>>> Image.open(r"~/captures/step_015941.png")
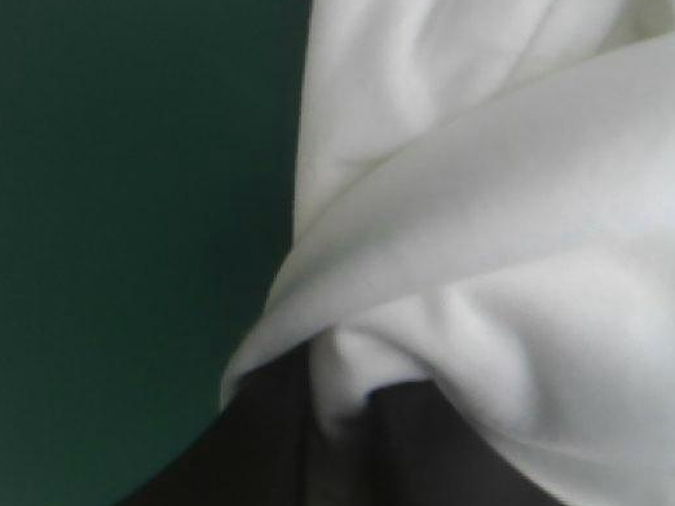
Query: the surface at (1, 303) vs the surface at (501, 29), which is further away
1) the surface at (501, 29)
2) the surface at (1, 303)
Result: 2
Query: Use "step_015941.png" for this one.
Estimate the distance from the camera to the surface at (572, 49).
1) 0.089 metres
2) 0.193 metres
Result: 1
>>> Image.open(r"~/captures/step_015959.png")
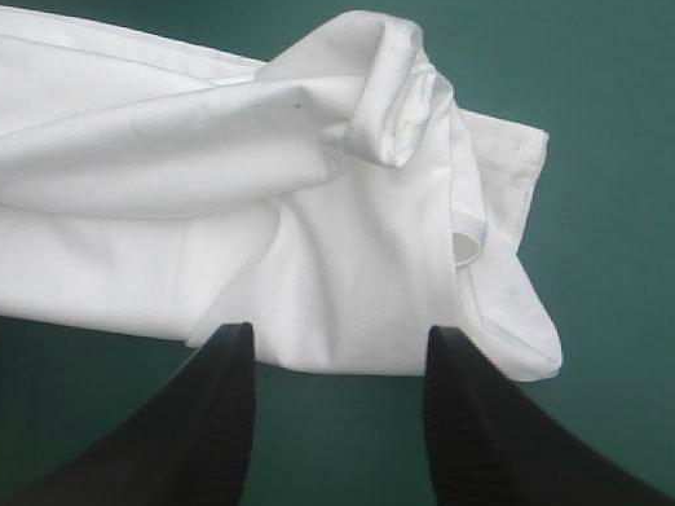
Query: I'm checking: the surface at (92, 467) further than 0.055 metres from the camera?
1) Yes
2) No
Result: 1
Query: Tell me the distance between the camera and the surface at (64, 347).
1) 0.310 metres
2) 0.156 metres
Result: 1
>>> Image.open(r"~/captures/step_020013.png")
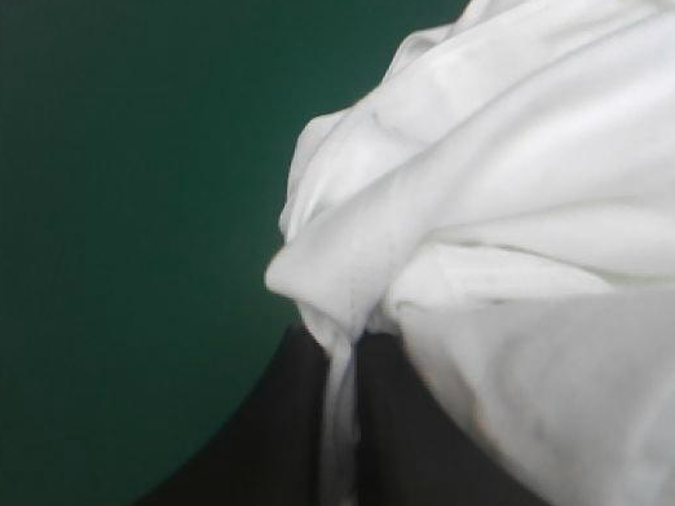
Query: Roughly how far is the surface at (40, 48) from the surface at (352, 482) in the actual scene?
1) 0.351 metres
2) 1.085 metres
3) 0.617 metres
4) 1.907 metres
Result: 1
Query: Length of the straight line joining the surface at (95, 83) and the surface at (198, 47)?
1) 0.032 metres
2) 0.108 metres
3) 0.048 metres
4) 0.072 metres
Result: 4
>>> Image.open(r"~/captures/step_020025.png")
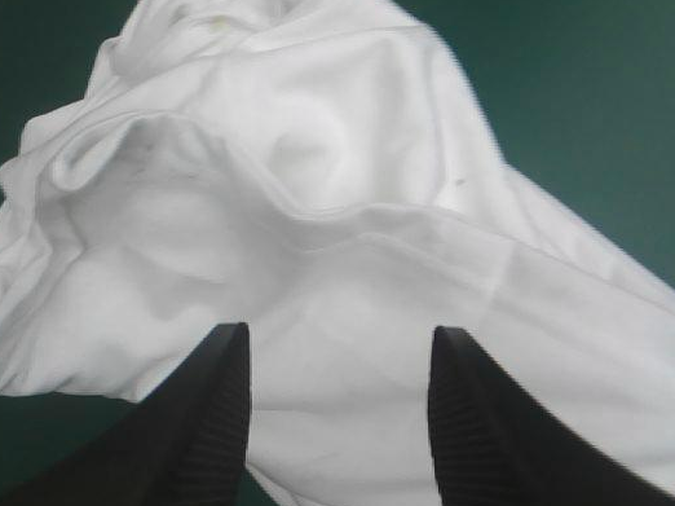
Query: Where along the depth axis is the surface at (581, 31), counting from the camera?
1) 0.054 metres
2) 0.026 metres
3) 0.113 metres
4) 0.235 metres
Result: 4
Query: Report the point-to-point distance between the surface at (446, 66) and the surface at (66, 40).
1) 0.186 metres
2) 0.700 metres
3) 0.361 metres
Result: 1
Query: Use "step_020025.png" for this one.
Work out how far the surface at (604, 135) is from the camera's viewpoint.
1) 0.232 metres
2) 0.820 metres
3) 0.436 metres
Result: 1
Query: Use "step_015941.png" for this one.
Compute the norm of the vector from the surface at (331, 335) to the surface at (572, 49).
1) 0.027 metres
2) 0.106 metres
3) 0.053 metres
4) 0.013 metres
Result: 3
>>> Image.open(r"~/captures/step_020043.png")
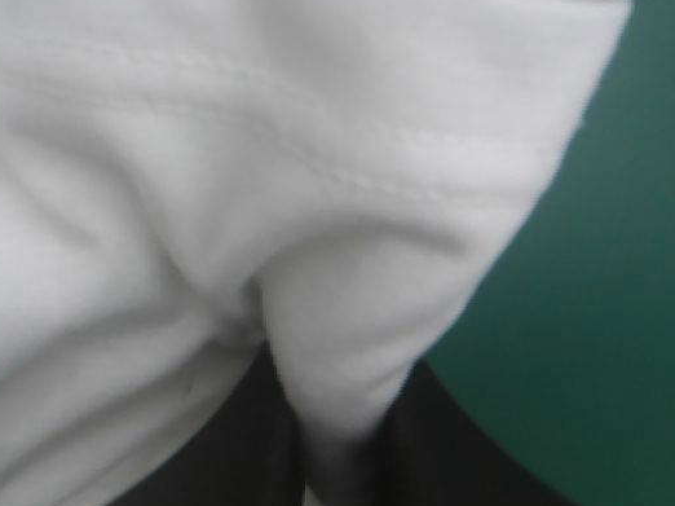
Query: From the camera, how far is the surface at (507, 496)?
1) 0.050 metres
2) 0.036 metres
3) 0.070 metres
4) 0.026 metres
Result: 3
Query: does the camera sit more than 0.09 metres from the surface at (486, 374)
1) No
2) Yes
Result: 2
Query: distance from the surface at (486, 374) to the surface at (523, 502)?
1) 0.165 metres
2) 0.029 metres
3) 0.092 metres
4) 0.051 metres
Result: 3
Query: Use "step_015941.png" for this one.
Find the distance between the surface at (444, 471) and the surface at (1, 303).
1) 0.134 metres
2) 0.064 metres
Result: 1
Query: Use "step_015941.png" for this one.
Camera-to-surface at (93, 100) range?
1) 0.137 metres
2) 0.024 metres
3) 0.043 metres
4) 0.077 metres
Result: 1
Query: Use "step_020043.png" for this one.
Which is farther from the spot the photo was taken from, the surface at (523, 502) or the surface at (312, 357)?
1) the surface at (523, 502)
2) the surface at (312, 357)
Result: 2
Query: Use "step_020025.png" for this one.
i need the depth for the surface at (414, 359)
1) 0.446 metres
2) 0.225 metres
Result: 2
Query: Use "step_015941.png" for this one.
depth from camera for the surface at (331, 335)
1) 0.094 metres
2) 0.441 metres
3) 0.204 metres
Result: 1
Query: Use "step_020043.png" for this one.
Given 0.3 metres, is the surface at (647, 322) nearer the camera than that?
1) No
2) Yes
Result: 2
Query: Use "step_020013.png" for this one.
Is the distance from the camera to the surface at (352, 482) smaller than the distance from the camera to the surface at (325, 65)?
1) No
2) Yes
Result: 2
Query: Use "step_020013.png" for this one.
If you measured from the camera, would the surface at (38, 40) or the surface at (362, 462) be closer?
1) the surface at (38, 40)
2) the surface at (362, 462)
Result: 2
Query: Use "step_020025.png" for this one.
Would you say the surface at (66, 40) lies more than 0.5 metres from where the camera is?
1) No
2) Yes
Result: 1
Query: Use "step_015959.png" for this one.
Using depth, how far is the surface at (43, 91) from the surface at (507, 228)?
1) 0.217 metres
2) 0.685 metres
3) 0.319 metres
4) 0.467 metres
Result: 1
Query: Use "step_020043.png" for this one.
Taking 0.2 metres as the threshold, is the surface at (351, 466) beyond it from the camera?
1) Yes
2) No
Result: 2
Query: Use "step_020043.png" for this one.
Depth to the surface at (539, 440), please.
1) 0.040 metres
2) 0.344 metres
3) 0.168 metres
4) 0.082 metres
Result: 3
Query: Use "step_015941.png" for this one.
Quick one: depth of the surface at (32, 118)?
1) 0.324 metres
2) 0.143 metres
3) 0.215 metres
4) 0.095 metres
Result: 2
